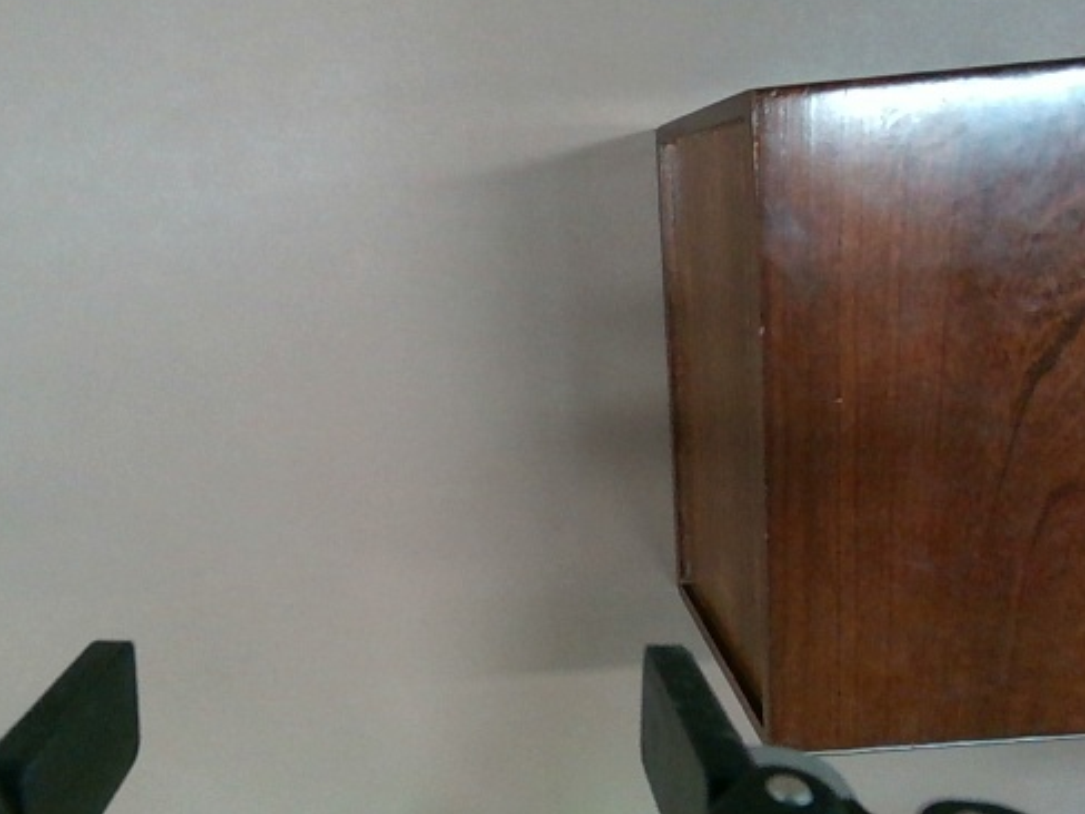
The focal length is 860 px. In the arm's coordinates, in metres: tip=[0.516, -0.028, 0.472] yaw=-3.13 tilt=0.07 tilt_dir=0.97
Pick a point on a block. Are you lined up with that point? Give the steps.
Block: at (908, 256)
Where the gripper would land: (453, 358)
Gap right in the picture ≈ 0.223 m
Gap up in the picture ≈ 0.073 m
Picture right, in the arm's axes = (cos(yaw), sin(yaw)) = (cos(-3.13), sin(-3.13)) = (-1.000, -0.012)
Picture up, in the arm's axes = (-sin(yaw), cos(yaw)) = (0.012, -1.000)
Move = gap right × picture right + gap up × picture up = 0.223 × (-1.000, -0.012) + 0.073 × (0.012, -1.000) = (-0.222, -0.076) m
Goal = tip + move = (0.516, -0.028) + (-0.222, -0.076) = (0.294, -0.104) m
Distance to move = √((-0.222)² + (-0.076)²) = 0.235 m
Lined up (within 0.02 m)? 0.235 ≥ 0.02, so no
